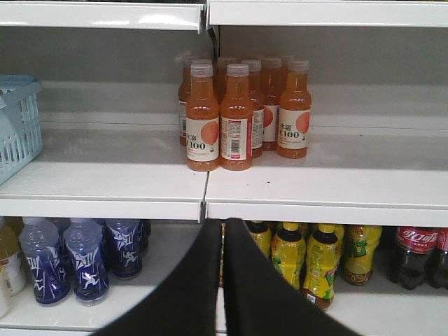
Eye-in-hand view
- what correction lines the end effector up with the shelf lip at (165, 17)? horizontal and vertical
- Move the gripper 6.9 cm left and 7.8 cm up.
- How far is it, along the gripper's heading, from the fingertips to the shelf lip at (165, 17)?
- Roughly 38.4 cm ahead of the tips.
